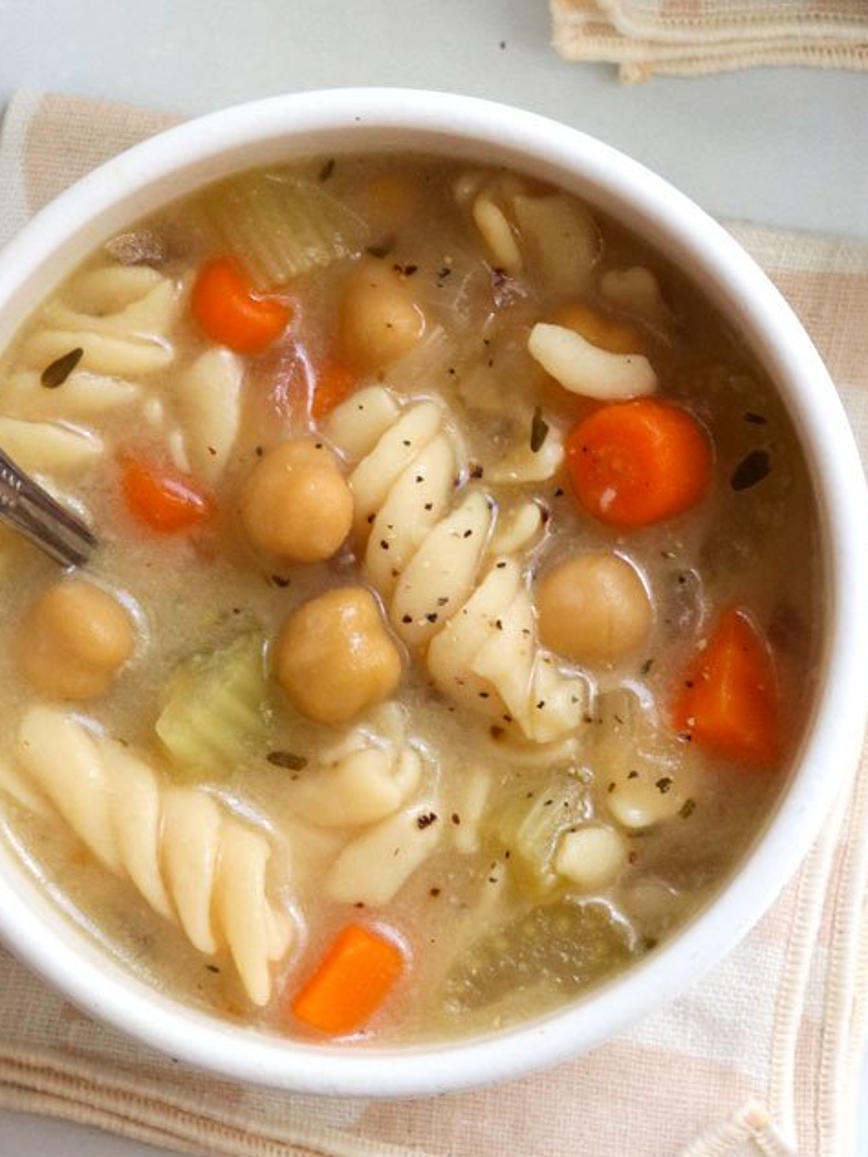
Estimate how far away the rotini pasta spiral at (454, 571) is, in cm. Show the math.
Edges: (395, 417), (563, 739)
Physical span ≈ 3.9 cm
Apparent span = √((563 - 395)² + (739 - 417)²) = 363 px
Focal length ≈ 4370 px
Depth = focal length · physical span / apparent span = 4370 · 3.9 / 363 = 47.0 cm
